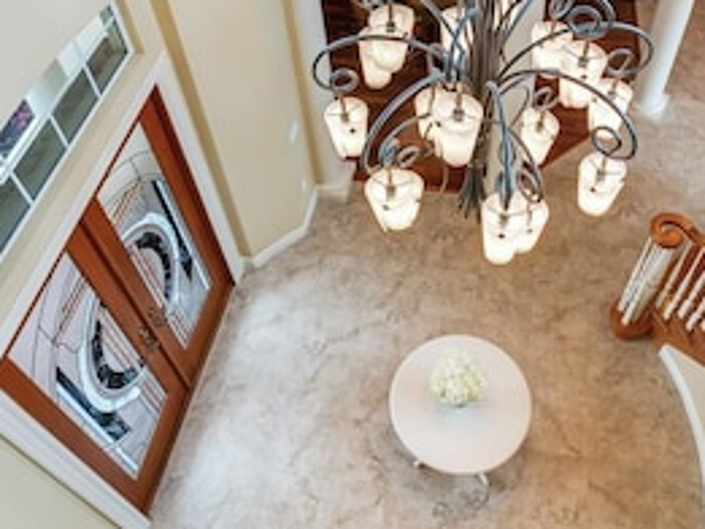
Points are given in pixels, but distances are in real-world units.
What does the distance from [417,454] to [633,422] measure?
1.40m

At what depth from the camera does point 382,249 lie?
5592mm

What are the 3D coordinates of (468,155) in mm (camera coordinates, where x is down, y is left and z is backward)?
(-260, -276, -1868)

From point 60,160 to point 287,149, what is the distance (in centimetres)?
191

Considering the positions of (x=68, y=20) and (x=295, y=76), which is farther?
(x=295, y=76)

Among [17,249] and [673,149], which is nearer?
[17,249]

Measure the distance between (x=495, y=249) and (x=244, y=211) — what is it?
3.29 metres

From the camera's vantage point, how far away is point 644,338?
502cm

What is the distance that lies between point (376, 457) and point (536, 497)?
913 millimetres

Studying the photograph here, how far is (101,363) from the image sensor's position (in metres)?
4.14

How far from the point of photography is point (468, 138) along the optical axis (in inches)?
71.5

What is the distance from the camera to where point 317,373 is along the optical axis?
5.14 metres

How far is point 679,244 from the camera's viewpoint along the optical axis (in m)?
3.93

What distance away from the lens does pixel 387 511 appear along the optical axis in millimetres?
4662

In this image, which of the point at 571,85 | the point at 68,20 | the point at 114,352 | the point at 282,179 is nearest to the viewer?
the point at 571,85

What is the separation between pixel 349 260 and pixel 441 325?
799 mm

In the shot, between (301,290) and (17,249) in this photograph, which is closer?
(17,249)

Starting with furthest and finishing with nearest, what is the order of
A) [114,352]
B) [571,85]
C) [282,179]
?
[282,179], [114,352], [571,85]

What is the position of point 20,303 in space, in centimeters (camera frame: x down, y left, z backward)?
(14, 133, -332)

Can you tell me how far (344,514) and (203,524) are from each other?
30.6 inches

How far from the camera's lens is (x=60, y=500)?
3820mm

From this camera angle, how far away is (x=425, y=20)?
22.5 feet

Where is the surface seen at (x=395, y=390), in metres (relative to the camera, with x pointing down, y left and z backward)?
(0.68, -0.24, -4.57)
